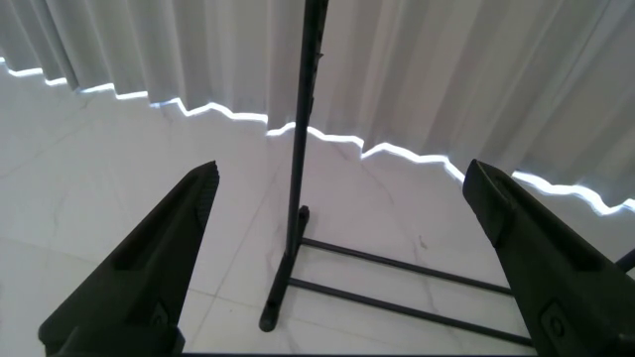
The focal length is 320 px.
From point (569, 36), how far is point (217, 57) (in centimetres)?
125.2

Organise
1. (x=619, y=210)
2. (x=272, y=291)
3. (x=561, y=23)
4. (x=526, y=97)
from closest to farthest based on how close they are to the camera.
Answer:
(x=272, y=291)
(x=561, y=23)
(x=526, y=97)
(x=619, y=210)

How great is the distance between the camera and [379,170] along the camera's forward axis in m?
1.306

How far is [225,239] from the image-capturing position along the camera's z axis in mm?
954

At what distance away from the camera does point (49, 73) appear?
141.0 cm

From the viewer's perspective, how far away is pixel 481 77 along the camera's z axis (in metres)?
1.155

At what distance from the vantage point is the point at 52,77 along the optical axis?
142.5 centimetres

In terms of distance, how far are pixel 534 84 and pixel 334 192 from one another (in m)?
0.788

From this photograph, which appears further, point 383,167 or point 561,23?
point 383,167

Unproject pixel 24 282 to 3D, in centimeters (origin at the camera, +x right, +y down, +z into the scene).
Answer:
(-71.9, 25.4, 78.3)

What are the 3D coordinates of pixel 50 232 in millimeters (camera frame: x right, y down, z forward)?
(-744, 149, 889)

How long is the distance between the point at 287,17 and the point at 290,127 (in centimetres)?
44.5

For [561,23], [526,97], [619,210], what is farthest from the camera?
[619,210]

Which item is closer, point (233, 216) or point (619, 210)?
point (233, 216)

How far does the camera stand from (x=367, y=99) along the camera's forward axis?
1299 millimetres

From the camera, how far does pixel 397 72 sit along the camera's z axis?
1.210m

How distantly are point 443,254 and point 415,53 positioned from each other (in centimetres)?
71.6

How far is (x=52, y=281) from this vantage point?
79.2 cm

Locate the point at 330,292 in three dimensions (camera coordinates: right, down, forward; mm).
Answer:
(40, 304, 864)

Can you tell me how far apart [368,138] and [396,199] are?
31.4 centimetres

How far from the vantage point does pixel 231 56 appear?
1317 mm

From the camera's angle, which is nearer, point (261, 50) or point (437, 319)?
point (437, 319)

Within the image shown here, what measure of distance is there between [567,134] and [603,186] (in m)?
0.321
